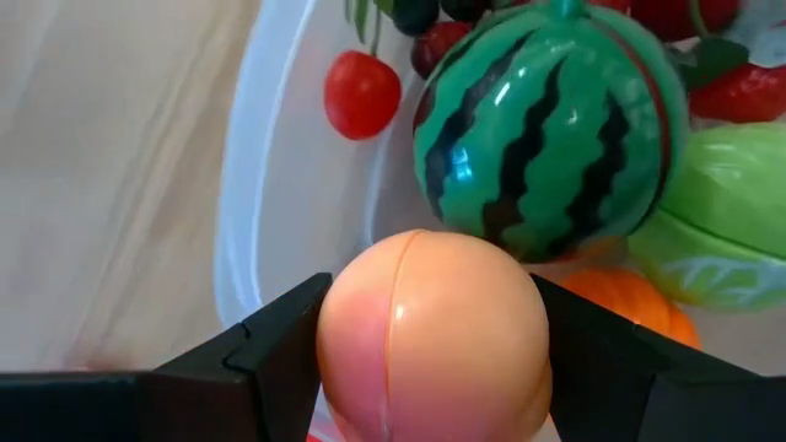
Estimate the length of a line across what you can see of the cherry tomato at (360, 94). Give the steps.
Real size ≈ 2.6 cm
Endpoints: (338, 130), (381, 62)
Size in the image = √((381 - 338)² + (130 - 62)²) = 80 px
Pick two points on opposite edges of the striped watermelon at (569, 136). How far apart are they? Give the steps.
Real size ≈ 6.0 cm
Endpoints: (432, 74), (667, 181)
Size in the image = √((667 - 432)² + (181 - 74)²) = 258 px
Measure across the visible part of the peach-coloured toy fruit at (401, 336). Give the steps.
Real size ≈ 4.7 cm
Endpoints: (317, 336), (547, 336)
Size in the image = 547 - 317 = 230 px
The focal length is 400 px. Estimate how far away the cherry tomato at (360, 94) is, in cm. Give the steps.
Depth = focal length × real size / size in the image = 400 × 2.6 / 80 = 13.0 cm
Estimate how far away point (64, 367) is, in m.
0.160
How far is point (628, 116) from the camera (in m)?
0.082
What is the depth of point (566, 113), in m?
0.082
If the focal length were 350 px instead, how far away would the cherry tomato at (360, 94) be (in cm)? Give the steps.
Depth = focal length × real size / size in the image = 350 × 2.6 / 80 = 11.4 cm
